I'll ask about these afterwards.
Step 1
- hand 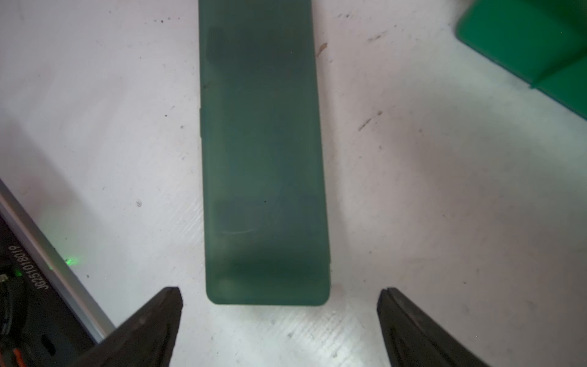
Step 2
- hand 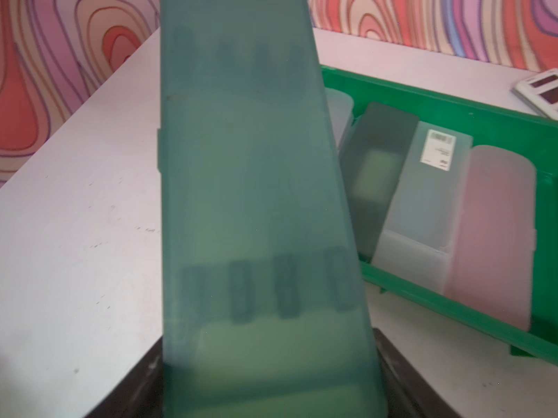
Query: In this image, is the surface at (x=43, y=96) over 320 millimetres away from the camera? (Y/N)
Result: Y
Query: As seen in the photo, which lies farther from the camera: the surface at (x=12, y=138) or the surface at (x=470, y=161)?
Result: The surface at (x=12, y=138)
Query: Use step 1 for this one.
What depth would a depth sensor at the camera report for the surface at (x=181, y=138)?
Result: 150 millimetres
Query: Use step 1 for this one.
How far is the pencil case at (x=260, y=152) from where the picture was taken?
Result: 123 millimetres
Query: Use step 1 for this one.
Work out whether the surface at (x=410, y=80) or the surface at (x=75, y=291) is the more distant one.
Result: The surface at (x=75, y=291)
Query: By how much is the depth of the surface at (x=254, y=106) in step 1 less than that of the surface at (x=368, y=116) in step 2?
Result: 191 millimetres
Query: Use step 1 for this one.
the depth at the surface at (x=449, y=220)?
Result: 122 millimetres
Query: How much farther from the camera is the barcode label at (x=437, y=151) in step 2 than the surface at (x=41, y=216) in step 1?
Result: 145 millimetres
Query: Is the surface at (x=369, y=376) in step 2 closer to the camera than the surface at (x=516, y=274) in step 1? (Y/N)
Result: Y
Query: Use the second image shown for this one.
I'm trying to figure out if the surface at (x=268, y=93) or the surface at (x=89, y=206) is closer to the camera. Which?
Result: The surface at (x=268, y=93)
